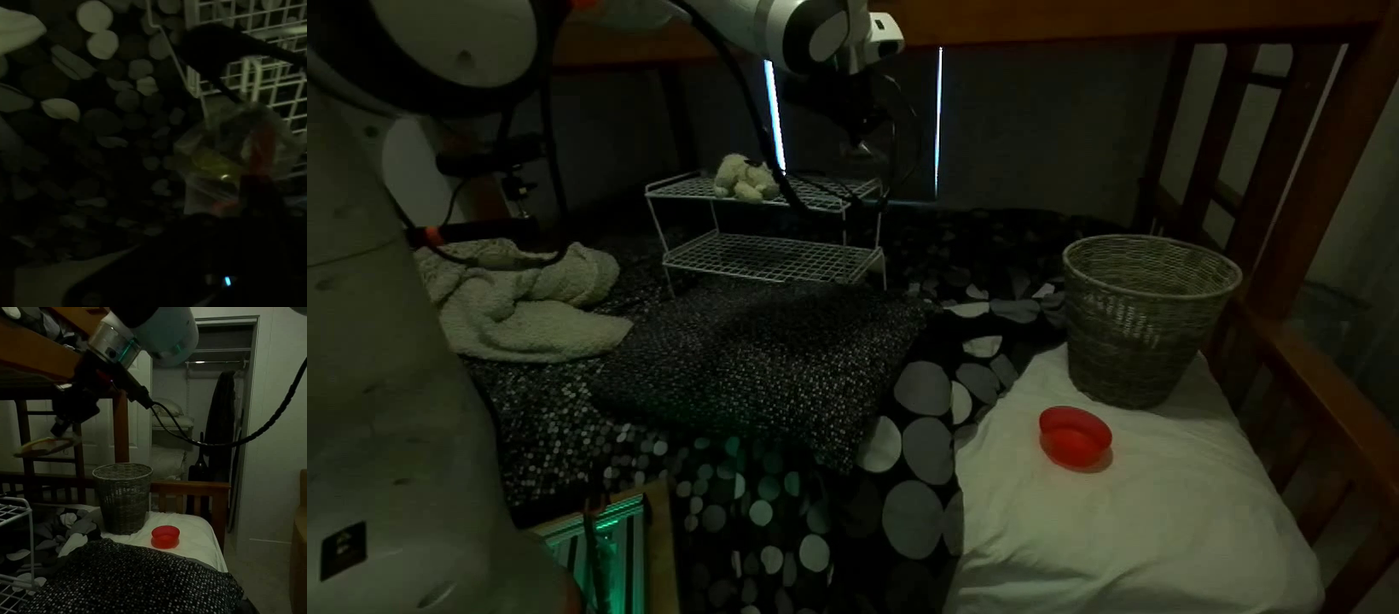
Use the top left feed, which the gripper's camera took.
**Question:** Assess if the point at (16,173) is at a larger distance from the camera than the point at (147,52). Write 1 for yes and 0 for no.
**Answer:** 1

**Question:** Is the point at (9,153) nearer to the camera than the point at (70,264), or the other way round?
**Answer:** the point at (9,153)

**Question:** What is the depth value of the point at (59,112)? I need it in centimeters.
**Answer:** 75.2cm

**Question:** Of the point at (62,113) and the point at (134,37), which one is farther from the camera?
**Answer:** the point at (62,113)

